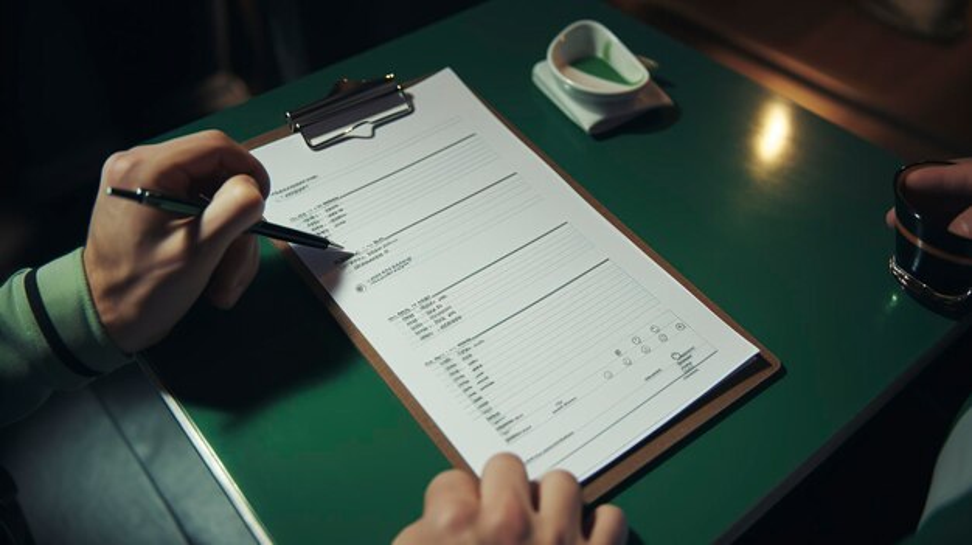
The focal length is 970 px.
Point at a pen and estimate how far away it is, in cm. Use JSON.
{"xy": [201, 207], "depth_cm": 52.5}
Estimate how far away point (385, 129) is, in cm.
63.6
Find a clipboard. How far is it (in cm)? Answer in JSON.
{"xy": [388, 107], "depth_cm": 64.9}
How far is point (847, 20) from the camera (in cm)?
87.0
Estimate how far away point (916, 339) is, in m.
0.558
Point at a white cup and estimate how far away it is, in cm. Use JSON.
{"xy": [595, 48], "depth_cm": 68.1}
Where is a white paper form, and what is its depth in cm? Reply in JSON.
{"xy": [497, 289], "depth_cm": 55.9}
